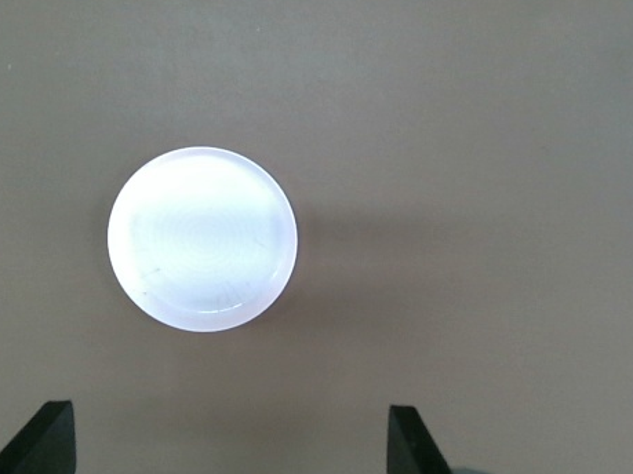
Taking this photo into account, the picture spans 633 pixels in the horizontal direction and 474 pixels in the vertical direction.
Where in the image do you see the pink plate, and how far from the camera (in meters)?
(202, 240), 0.529 meters

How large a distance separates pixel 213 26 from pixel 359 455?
47.1 cm

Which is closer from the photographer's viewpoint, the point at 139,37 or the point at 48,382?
the point at 139,37

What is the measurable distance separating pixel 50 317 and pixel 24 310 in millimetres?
28

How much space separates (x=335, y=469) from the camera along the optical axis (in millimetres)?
593

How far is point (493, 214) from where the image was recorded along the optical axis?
0.55 metres

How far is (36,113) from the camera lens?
49.2cm

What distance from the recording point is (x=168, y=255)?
20.80 inches

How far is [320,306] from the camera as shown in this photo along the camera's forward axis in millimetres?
556

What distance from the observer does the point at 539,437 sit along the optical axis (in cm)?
60.4

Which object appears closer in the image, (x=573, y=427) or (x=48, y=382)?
(x=48, y=382)

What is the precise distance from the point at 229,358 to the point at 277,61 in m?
0.31

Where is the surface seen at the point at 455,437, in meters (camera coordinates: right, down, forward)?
(0.150, 0.218, 0.597)

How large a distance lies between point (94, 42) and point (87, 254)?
0.682ft

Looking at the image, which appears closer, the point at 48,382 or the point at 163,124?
the point at 163,124

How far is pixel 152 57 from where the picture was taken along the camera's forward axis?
492 millimetres

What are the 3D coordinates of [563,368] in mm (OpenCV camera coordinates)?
(261, 140, 592)

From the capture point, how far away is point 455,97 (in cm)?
52.7
